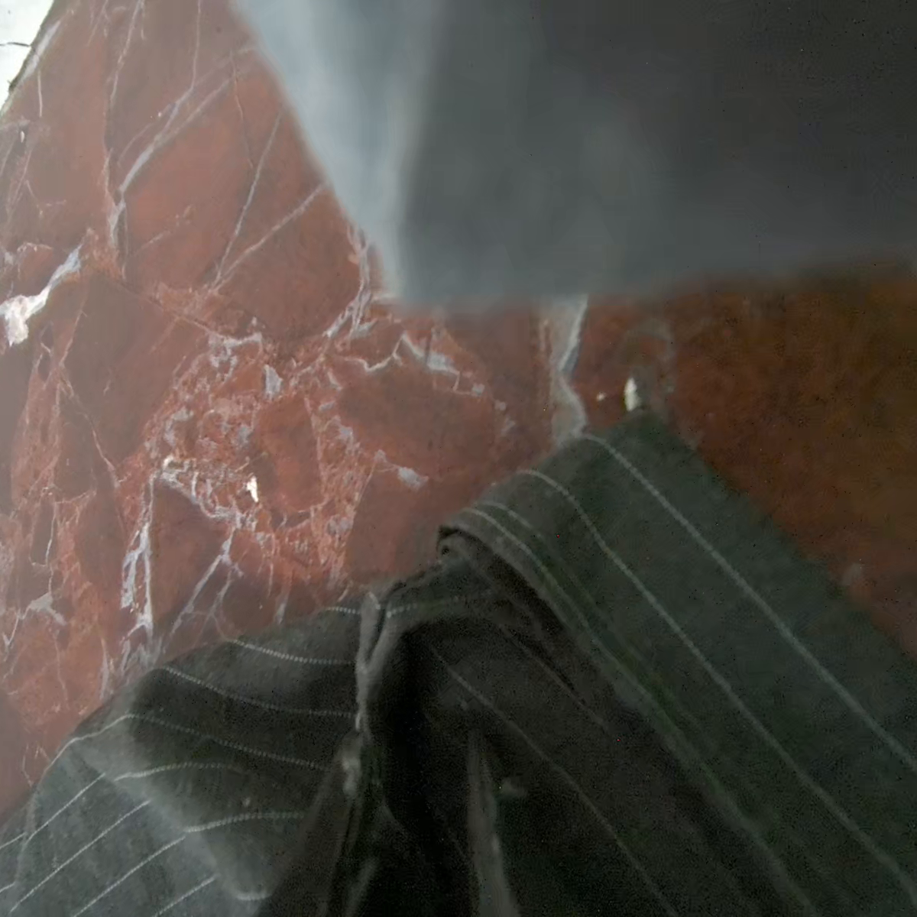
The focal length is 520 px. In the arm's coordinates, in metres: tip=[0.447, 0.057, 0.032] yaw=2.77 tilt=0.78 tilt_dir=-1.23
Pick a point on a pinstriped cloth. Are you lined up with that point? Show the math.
Pinstriped cloth: at (443, 775)
Going straight down, the gripper lands at: (406, 756)
Gap right in the picture ≈ 0.009 m
Gap up in the picture ≈ -0.001 m
Picture right, in the arm's axes = (cos(yaw), sin(yaw)) = (cos(2.77), sin(2.77)) = (-0.932, 0.363)
Picture up, in the arm's axes = (-sin(yaw), cos(yaw)) = (-0.363, -0.932)
Move = gap right * picture right + gap up * picture up = 0.009 * (-0.932, 0.363) + (-0.001) * (-0.363, -0.932) = (-0.008, 0.004) m
Goal = tip + move = (0.447, 0.057) + (-0.008, 0.004) = (0.439, 0.061) m
Distance to move = sqrt((-0.008)^2 + 0.004^2) = 0.009 m
Lined up (within 0.02 m)? 0.009 < 0.02, so yes
